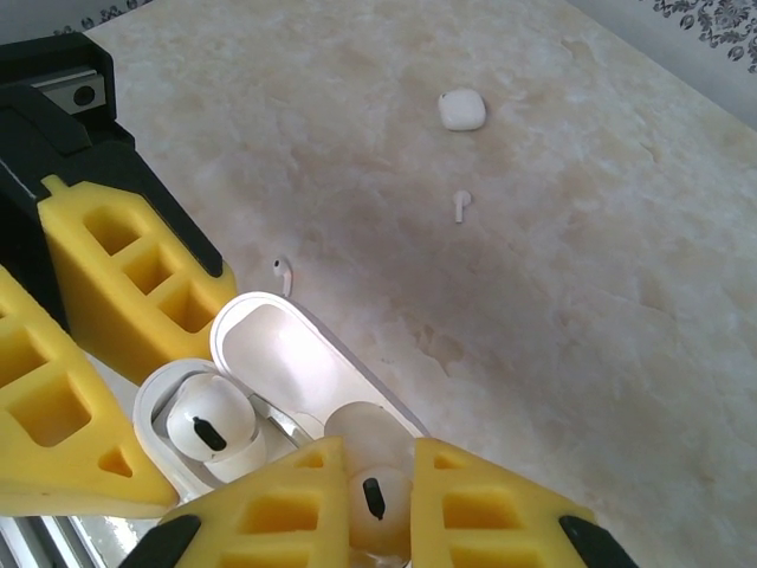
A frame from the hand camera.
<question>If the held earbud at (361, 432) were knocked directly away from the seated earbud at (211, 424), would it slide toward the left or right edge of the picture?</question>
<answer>right</answer>
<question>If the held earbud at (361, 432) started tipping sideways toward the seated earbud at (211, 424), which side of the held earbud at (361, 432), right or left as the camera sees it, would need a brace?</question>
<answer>left</answer>
